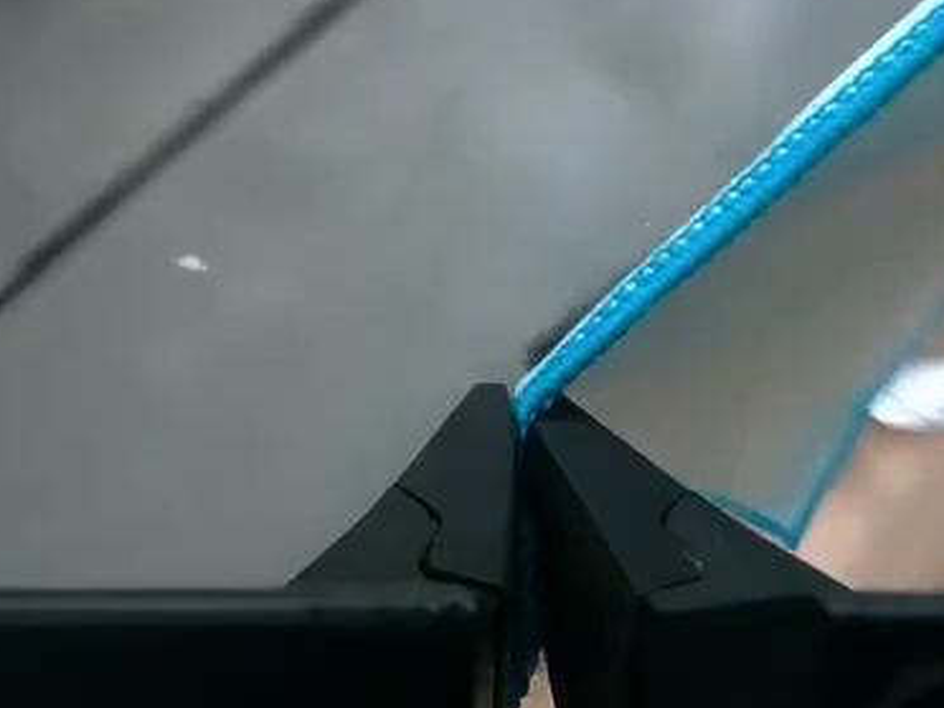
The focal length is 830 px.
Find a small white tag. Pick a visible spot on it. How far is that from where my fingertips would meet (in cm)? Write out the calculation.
Where the fingertips would meet: at (528, 428), depth ≈ 11.0 cm
Small white tag: at (935, 402), depth ≈ 39.9 cm
Forward = object depth − fingertip depth = 39.9 − 11.0 = 28.9 cm
Right of the fingertips ≈ 22.6 cm
Down from the fingertips ≈ 3.9 cm
Straight-line distance = √(forward² + right² + down²) = √(28.9² + 22.6² + 3.9²) = 36.9 cm
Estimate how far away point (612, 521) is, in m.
0.07
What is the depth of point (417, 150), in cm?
55.4
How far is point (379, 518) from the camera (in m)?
0.07
